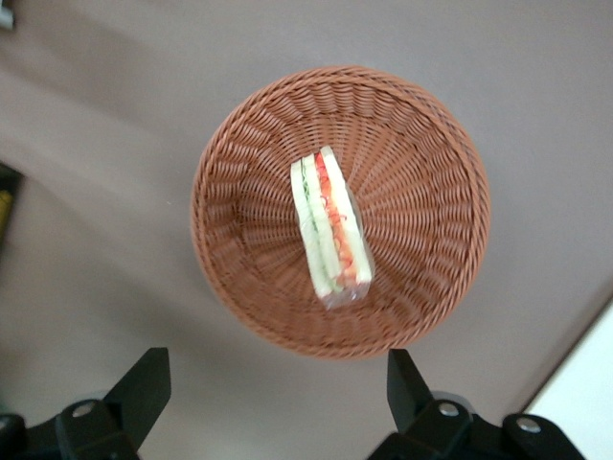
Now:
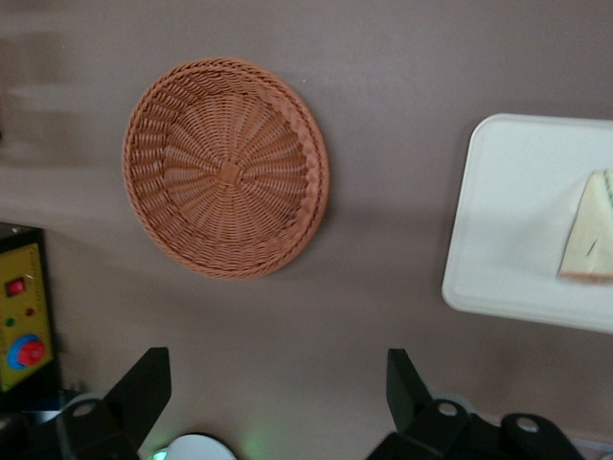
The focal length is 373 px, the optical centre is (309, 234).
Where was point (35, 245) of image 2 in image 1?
[6, 195]
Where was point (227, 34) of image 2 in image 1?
[405, 52]
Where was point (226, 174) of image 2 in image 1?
hidden
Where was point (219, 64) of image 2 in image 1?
[406, 92]
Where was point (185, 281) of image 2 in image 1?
[205, 315]
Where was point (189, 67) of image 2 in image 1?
[363, 76]
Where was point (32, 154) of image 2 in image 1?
[54, 72]
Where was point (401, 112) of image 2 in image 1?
[560, 232]
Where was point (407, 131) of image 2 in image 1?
[556, 255]
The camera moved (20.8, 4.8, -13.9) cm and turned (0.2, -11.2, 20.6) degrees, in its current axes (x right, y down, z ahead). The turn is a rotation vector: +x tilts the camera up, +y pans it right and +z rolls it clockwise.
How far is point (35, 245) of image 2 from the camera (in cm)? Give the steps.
In image 1: (6, 195)
Lens distortion: small
With the camera's turn undone = (6, 195) rotated by (-0.2, 11.2, -20.6) degrees = (115, 285)
Shift in x = 115 - 35 = 80 px
Pixels from centre = 115 - 309 = -194 px
Depth = (focal length · move right - pixels from centre · move ahead) / shift = (373 · 20.8 - (-194) · (-13.9)) / 80 = (7758.4 - 2696.6) / 80 = 5061.8 / 80 = 63.3 cm
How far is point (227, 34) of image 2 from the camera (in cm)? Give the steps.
In image 1: (405, 52)
Lens distortion: small
With the camera's turn undone = (405, 52) rotated by (-0.2, 11.2, -20.6) degrees = (410, 7)
Shift in x = 410 - 227 = 183 px
Pixels from centre = 410 - 309 = 101 px
Depth = (focal length · move right - pixels from centre · move ahead) / shift = (373 · 20.8 - 101 · (-13.9)) / 183 = (7758.4 - (-1403.9)) / 183 = 9162.3 / 183 = 50.1 cm
